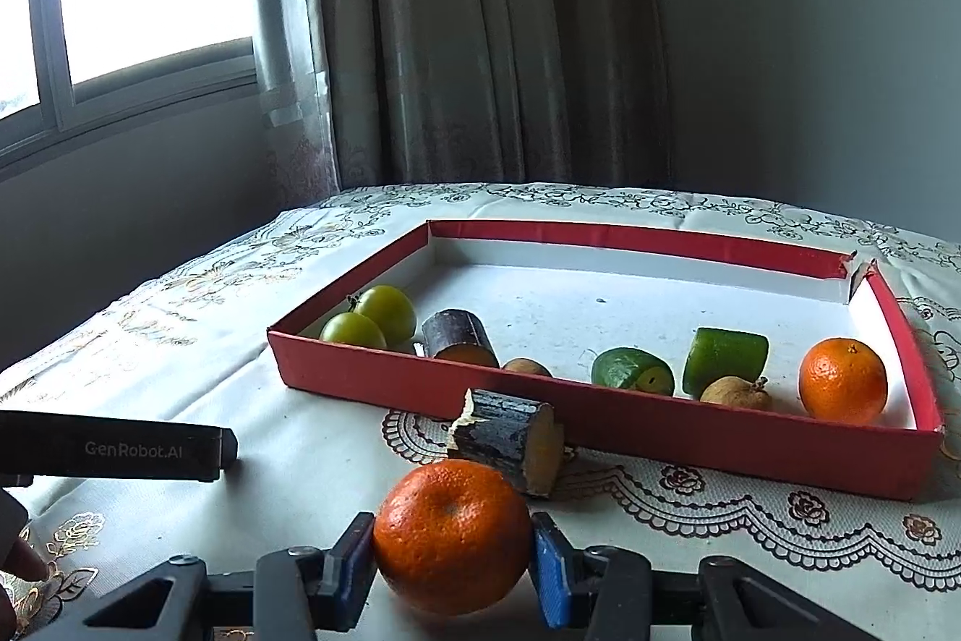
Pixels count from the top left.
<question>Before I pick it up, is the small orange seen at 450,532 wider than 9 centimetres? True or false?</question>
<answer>false</answer>
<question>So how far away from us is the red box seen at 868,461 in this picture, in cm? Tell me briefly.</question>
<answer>It's about 15.7 centimetres away.</answer>
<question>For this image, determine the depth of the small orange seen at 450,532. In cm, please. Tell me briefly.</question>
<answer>12.0 centimetres.</answer>
